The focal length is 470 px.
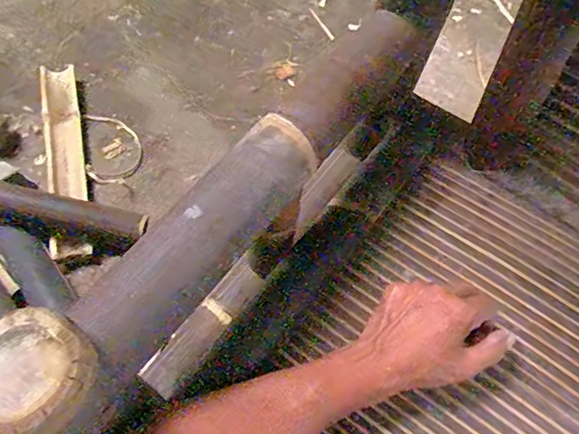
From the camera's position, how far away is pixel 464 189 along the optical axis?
0.55 m

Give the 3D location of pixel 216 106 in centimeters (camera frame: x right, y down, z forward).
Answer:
(-16.8, -25.6, 108.3)

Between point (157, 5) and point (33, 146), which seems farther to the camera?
point (157, 5)

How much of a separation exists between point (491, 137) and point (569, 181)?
0.326 ft

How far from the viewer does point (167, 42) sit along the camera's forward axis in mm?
1079

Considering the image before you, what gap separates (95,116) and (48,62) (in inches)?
10.67

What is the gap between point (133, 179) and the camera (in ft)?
2.99

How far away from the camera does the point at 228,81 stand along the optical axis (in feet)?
3.57

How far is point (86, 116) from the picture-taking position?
3.098 ft

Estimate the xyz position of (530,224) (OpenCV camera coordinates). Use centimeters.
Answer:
(27.9, 0.9, 54.3)

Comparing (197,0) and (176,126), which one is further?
(197,0)

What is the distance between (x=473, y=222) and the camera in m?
0.55

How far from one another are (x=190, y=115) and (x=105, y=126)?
0.630ft

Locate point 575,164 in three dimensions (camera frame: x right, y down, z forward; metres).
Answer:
(0.322, -0.059, 0.527)

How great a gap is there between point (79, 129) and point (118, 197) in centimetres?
16.5

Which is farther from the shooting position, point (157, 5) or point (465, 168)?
point (157, 5)

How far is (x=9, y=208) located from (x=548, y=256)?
0.82m

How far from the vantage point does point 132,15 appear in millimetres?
1181

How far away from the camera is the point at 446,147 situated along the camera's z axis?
1.760 ft

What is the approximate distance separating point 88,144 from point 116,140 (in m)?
0.05

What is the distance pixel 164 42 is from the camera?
1069 mm

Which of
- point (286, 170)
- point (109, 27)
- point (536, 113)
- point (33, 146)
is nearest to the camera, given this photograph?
point (286, 170)

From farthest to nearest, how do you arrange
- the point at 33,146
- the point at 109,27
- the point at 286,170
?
1. the point at 109,27
2. the point at 33,146
3. the point at 286,170
